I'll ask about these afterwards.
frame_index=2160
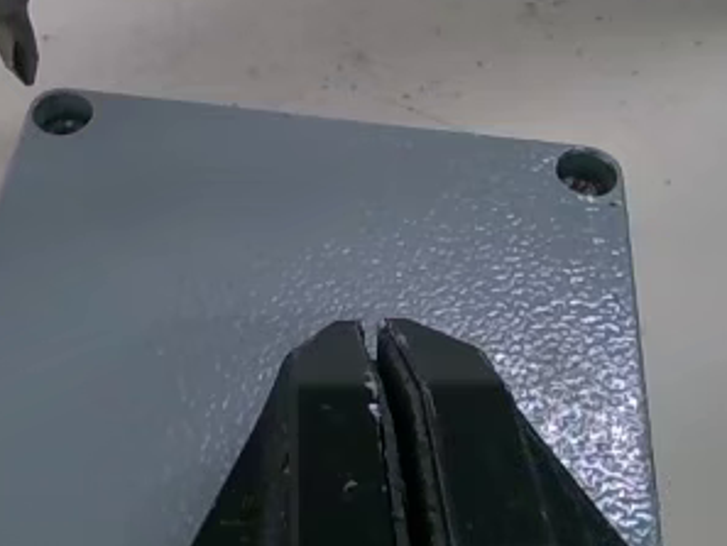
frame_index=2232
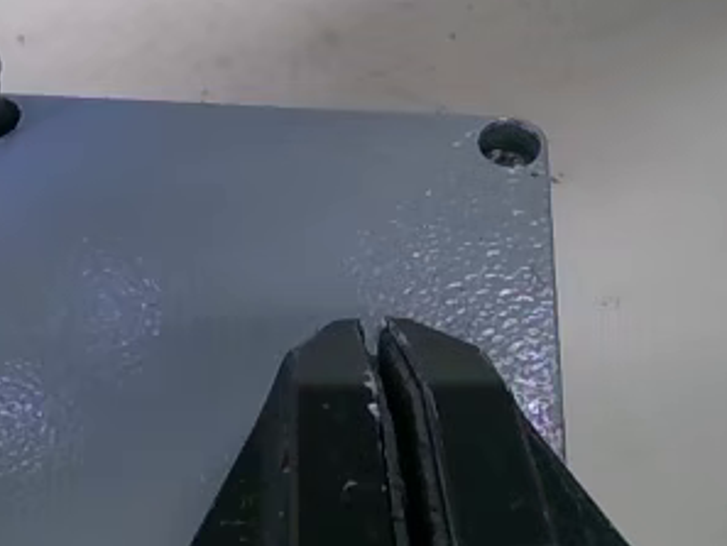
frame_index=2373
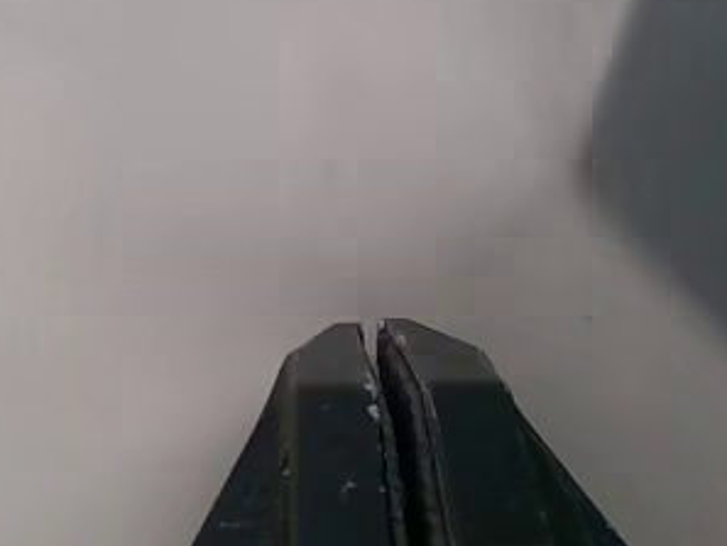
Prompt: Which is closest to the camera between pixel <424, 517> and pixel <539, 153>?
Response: pixel <424, 517>

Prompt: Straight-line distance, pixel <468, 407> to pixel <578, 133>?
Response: 1.9 in

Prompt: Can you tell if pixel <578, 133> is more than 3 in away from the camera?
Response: yes

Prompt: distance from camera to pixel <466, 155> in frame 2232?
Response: 4.7 in

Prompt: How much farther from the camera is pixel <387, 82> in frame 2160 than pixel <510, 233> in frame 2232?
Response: 3.5 in

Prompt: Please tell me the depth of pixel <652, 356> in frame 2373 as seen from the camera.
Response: 4.0 in

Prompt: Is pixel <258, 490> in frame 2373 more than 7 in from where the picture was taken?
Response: no

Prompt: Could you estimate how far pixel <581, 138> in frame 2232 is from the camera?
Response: 7.5 in

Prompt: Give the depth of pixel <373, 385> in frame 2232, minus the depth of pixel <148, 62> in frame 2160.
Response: -4.5 in

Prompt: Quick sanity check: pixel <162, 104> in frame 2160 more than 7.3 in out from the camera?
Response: no

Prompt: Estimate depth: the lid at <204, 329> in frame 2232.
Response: 4.1 in

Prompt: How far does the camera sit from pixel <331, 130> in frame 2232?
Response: 4.8 in

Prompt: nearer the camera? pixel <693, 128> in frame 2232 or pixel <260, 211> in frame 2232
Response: pixel <260, 211> in frame 2232

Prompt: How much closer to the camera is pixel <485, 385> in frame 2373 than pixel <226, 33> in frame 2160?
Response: 5.0 in

